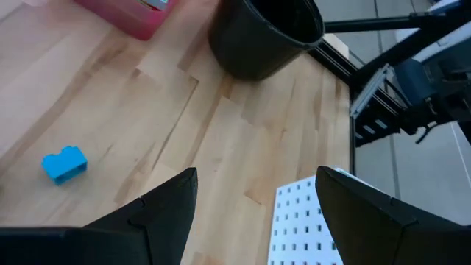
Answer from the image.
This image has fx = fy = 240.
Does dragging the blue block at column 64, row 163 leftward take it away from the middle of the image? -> yes
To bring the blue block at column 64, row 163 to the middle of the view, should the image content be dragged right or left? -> right
